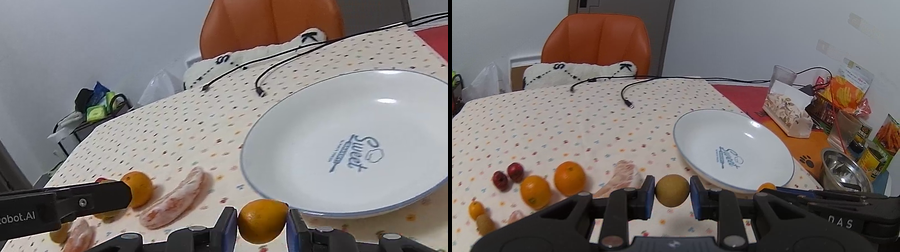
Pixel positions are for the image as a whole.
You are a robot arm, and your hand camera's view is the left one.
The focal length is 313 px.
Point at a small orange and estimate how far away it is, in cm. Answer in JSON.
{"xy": [262, 221], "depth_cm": 13.1}
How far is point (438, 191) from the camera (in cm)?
21.2
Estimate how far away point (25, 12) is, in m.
1.610
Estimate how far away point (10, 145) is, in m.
2.120
